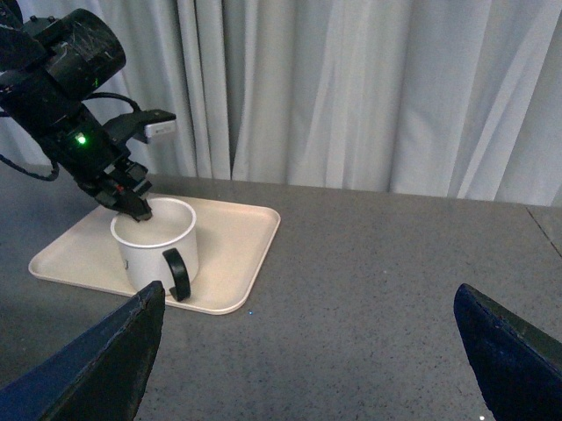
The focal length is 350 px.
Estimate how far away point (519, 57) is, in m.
0.45
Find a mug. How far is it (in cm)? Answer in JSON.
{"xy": [156, 246], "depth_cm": 37.5}
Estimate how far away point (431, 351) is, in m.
0.36
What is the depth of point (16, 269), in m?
0.47
